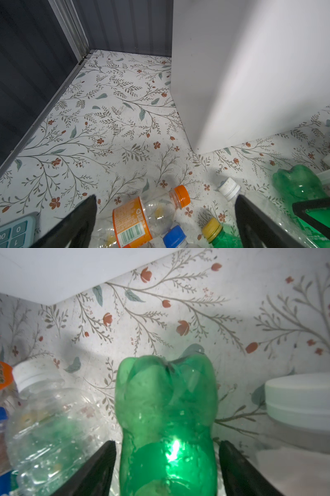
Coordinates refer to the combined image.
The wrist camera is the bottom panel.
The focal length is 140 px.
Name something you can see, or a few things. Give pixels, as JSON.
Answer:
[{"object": "green bottle", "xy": [168, 411]}, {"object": "white-lidded clear jar", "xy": [318, 398]}]

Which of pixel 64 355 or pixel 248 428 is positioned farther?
pixel 64 355

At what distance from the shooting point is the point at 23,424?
0.10 metres

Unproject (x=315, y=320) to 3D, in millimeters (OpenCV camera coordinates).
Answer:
(94, -30, 84)

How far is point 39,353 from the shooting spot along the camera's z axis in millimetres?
178

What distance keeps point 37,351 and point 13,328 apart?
0.06m

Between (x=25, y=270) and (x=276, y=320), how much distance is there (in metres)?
0.18

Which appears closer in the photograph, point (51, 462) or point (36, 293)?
point (51, 462)

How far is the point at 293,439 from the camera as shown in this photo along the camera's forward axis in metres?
0.09

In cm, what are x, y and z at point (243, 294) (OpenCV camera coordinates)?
(5.6, -5.2, 9.6)

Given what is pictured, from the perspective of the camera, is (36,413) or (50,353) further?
(50,353)

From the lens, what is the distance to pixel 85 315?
147mm

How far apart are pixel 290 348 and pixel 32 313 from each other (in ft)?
0.88

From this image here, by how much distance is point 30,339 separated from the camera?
7.17 inches

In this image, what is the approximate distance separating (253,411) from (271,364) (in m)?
0.03

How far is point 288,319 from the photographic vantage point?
8.8 cm

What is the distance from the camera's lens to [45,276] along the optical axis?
11.3cm

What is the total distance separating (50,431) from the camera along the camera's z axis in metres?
0.10
